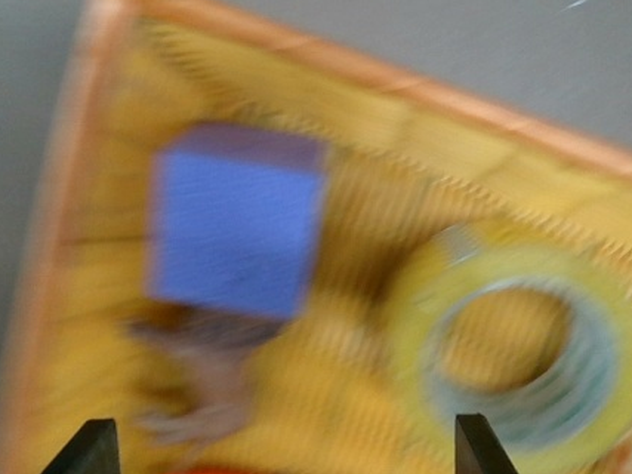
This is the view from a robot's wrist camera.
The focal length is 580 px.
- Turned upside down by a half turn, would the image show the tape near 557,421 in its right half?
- no
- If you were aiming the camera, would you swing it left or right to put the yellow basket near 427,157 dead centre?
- right
